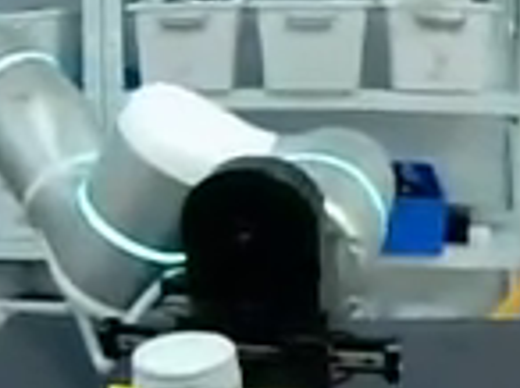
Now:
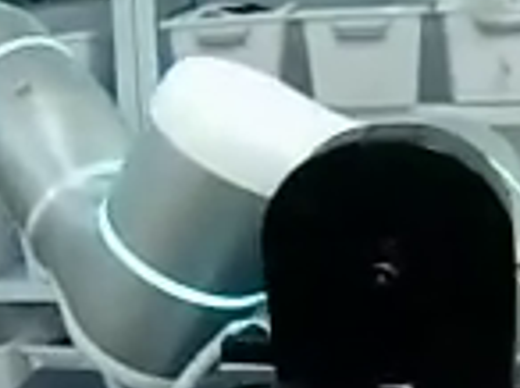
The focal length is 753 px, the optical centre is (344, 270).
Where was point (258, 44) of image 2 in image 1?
[215, 29]
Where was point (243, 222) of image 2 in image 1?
[180, 205]
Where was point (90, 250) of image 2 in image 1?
[73, 220]
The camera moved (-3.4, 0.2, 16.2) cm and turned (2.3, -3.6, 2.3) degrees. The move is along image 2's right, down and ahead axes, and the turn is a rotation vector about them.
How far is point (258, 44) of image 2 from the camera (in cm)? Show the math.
Same point in image 1: (215, 29)
Lens distortion: too large to triangulate
Depth by eye ≈ 166.9 cm
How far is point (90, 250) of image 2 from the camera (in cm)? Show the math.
Same point in image 1: (73, 220)
Lens distortion: too large to triangulate
Depth by eye ≈ 37.5 cm
